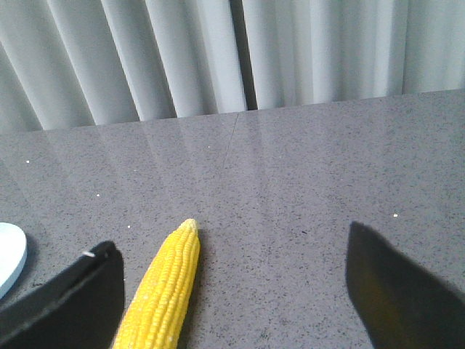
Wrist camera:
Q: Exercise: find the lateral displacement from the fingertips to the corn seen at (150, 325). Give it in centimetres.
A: 6.9 left
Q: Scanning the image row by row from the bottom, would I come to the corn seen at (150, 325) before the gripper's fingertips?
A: Yes.
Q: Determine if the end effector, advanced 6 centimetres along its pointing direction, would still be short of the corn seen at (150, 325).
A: Yes.
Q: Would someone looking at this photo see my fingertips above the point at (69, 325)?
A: Yes.
